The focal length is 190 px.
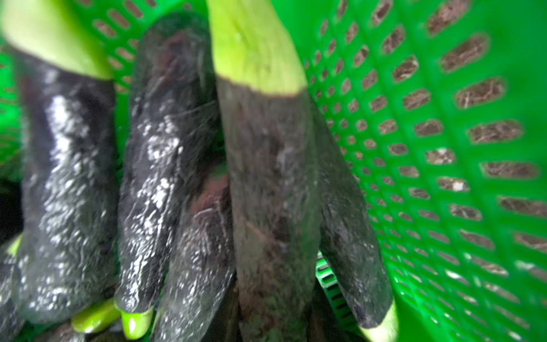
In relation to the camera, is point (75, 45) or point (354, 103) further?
point (354, 103)

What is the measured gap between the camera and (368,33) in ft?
0.237

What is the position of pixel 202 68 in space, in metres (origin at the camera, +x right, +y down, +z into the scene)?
(-0.025, -0.036, 0.069)

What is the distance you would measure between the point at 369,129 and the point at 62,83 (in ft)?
0.402

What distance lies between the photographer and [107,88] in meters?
0.071

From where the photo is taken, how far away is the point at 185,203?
8.1 cm

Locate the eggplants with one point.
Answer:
(266, 177)

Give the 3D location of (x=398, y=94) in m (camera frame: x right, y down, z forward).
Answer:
(0.050, -0.029, 0.074)

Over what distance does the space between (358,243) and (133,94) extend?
10.4 cm

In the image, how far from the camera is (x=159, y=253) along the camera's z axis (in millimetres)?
86

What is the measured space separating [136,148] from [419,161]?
4.40 inches

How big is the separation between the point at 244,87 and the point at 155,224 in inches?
2.58

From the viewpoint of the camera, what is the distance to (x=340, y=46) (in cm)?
8.7

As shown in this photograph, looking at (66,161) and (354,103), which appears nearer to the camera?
(66,161)

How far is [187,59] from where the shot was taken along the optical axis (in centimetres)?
6.7

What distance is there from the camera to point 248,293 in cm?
6.4

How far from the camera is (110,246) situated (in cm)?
10.0

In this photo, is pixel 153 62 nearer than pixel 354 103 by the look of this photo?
Yes
